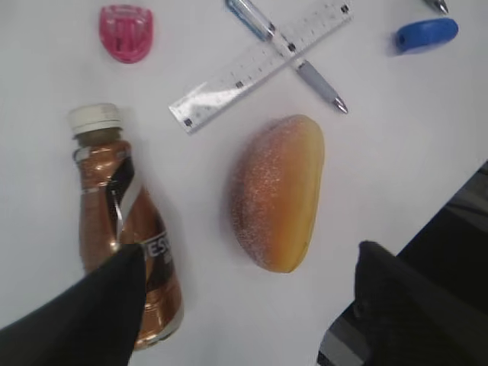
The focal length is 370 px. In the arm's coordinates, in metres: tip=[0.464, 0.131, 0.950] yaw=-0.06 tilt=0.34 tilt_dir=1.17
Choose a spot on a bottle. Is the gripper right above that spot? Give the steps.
Bottle: at (119, 215)
Going straight down, the gripper lands at: (222, 198)
Error right in the picture ≈ -0.069 m
Error up in the picture ≈ -0.003 m
Picture right, in the arm's axes = (cos(yaw), sin(yaw)) = (cos(-0.06), sin(-0.06)) = (0.998, -0.060)
Picture up, in the arm's axes = (-sin(yaw), cos(yaw)) = (0.060, 0.998)
Move = error right × picture right + error up × picture up = -0.069 × (0.998, -0.060) + (-0.003) × (0.060, 0.998) = (-0.069, 0.001) m
Target = tip + move = (0.464, 0.131) + (-0.069, 0.001) = (0.395, 0.132) m
Distance to move = √((-0.069)² + 0.001²) = 0.069 m
Lined up (within 0.02 m)? 0.069 ≥ 0.02, so no
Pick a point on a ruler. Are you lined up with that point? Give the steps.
Ruler: at (260, 62)
Going straight down, the gripper lands at: (222, 198)
Error right in the picture ≈ 0.030 m
Error up in the picture ≈ 0.107 m
Picture right, in the arm's axes = (cos(yaw), sin(yaw)) = (cos(-0.06), sin(-0.06)) = (0.998, -0.060)
Picture up, in the arm's axes = (-sin(yaw), cos(yaw)) = (0.060, 0.998)
Move = error right × picture right + error up × picture up = 0.030 × (0.998, -0.060) + 0.107 × (0.060, 0.998) = (0.036, 0.105) m
Target = tip + move = (0.464, 0.131) + (0.036, 0.105) = (0.500, 0.236) m
Distance to move = √(0.036² + 0.105²) = 0.111 m
Lined up (within 0.02 m)? 0.111 ≥ 0.02, so no
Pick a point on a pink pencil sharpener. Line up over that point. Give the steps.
Pink pencil sharpener: at (126, 24)
Going straight down, the gripper lands at: (222, 198)
Error right in the picture ≈ -0.070 m
Error up in the picture ≈ 0.128 m
Picture right, in the arm's axes = (cos(yaw), sin(yaw)) = (cos(-0.06), sin(-0.06)) = (0.998, -0.060)
Picture up, in the arm's axes = (-sin(yaw), cos(yaw)) = (0.060, 0.998)
Move = error right × picture right + error up × picture up = -0.070 × (0.998, -0.060) + 0.128 × (0.060, 0.998) = (-0.062, 0.132) m
Target = tip + move = (0.464, 0.131) + (-0.062, 0.132) = (0.402, 0.263) m
Distance to move = √((-0.062)² + 0.132²) = 0.146 m
Lined up to begin with (within 0.02 m)? 0.146 ≥ 0.02, so no
